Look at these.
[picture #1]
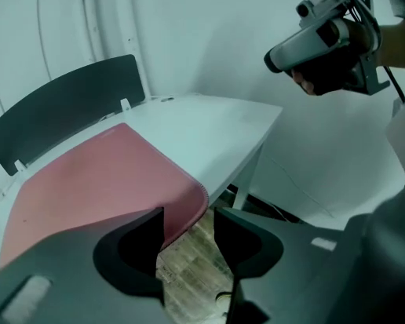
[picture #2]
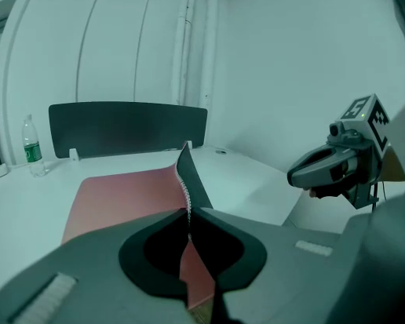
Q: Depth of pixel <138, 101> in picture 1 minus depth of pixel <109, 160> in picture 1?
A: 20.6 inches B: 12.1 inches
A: B
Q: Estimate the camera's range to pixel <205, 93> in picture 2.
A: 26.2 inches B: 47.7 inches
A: A
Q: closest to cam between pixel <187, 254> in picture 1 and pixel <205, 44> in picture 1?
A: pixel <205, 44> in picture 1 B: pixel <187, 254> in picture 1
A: A
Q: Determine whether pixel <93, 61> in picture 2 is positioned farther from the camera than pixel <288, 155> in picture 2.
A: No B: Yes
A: A
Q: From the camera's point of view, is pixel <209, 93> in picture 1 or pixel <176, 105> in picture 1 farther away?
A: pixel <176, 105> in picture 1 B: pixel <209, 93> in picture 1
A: B
